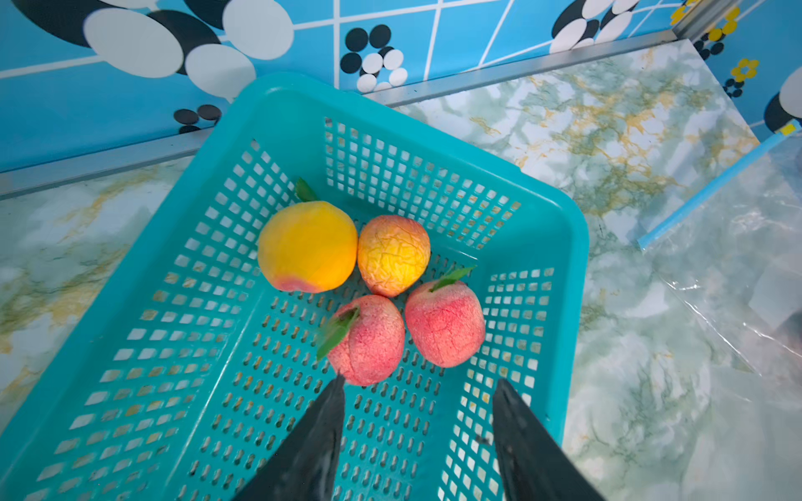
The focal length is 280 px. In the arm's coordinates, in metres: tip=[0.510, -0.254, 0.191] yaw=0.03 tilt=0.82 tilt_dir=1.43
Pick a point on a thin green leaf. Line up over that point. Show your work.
Thin green leaf: pixel (336, 332)
Spot straight below the gripper: (384, 365)
Offset right in the image ≈ -0.036 m
Offset up in the image ≈ 0.022 m
Image right, in the arm's axes = (cos(yaw), sin(yaw)) = (cos(0.03), sin(0.03)) = (1.000, 0.030)
Image up, in the arm's axes = (-sin(yaw), cos(yaw)) = (-0.030, 1.000)
Move = offset right · image right + offset up · image up = -0.036 · (1.000, 0.030) + 0.022 · (-0.030, 1.000) = (-0.037, 0.021) m
New position = tip + move = (0.510, -0.254) + (-0.037, 0.021) = (0.473, -0.233) m
Distance to move = √((-0.037)² + 0.021²) = 0.043 m
Already lined up (within 0.02 m)? 0.043 ≥ 0.02, so no
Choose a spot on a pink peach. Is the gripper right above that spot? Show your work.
Pink peach: pixel (366, 341)
Spot straight below the gripper: (384, 365)
Offset right in the image ≈ -0.015 m
Offset up in the image ≈ 0.016 m
Image right, in the arm's axes = (cos(yaw), sin(yaw)) = (cos(0.03), sin(0.03)) = (1.000, 0.030)
Image up, in the arm's axes = (-sin(yaw), cos(yaw)) = (-0.030, 1.000)
Move = offset right · image right + offset up · image up = -0.015 · (1.000, 0.030) + 0.016 · (-0.030, 1.000) = (-0.015, 0.016) m
New position = tip + move = (0.510, -0.254) + (-0.015, 0.016) = (0.495, -0.238) m
Distance to move = √((-0.015)² + 0.016²) = 0.022 m
Lined up (within 0.02 m)? 0.022 ≥ 0.02, so no
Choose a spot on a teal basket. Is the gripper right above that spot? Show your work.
Teal basket: pixel (277, 92)
Spot straight below the gripper: (384, 365)
Offset right in the image ≈ -0.087 m
Offset up in the image ≈ 0.175 m
Image right, in the arm's axes = (cos(yaw), sin(yaw)) = (cos(0.03), sin(0.03)) = (1.000, 0.030)
Image up, in the arm's axes = (-sin(yaw), cos(yaw)) = (-0.030, 1.000)
Move = offset right · image right + offset up · image up = -0.087 · (1.000, 0.030) + 0.175 · (-0.030, 1.000) = (-0.092, 0.172) m
New position = tip + move = (0.510, -0.254) + (-0.092, 0.172) = (0.418, -0.082) m
Distance to move = √((-0.092)² + 0.172²) = 0.195 m
Lined up (within 0.02 m)? 0.195 ≥ 0.02, so no
